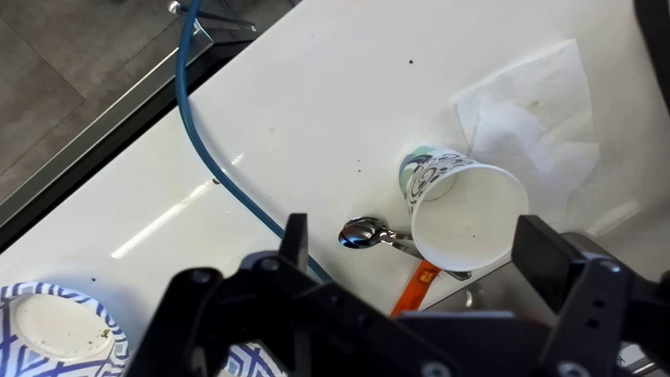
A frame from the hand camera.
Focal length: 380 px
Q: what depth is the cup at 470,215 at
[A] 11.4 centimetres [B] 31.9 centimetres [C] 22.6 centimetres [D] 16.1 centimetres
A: B
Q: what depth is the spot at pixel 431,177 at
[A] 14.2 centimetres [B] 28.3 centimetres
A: B
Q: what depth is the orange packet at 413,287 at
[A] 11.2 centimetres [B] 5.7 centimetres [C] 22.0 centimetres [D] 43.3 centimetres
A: D
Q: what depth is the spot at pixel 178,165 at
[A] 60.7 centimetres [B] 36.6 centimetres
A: B
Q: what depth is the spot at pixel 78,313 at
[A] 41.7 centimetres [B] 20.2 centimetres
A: A
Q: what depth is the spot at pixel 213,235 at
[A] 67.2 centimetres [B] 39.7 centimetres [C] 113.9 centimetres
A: B
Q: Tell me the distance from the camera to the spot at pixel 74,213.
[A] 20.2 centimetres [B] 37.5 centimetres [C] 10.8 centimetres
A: B
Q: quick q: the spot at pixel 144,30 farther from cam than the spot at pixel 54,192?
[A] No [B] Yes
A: B
